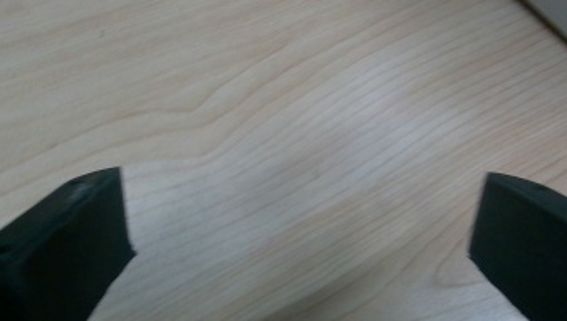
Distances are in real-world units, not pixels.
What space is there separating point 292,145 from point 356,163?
0.096 ft

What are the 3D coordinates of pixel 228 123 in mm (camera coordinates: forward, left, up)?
(170, 26, 17)

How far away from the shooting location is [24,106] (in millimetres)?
174

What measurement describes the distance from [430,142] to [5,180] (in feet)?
0.627

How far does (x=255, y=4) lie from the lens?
20.6 cm

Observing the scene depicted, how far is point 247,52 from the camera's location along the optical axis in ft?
0.623

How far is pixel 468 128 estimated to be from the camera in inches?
6.69

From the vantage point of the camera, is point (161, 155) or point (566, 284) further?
point (161, 155)

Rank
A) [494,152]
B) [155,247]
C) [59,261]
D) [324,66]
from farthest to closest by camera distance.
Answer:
[324,66]
[494,152]
[155,247]
[59,261]

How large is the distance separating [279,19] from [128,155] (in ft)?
0.354

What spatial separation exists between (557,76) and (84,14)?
25.0cm

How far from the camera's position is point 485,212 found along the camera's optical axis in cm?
8.5

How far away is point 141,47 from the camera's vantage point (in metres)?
0.192

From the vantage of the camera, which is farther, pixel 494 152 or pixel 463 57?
pixel 463 57

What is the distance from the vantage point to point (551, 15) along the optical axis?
19.2 cm

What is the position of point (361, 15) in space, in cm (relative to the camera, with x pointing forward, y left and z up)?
(20.2, -4.2, 7.8)

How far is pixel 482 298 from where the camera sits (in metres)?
0.136

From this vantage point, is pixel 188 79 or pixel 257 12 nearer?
pixel 188 79

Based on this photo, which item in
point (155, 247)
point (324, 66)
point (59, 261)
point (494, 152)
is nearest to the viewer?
point (59, 261)

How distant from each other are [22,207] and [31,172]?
1.7cm

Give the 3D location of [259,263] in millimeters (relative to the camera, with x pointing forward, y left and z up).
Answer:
(141, 10, -40)

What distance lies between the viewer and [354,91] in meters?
0.179
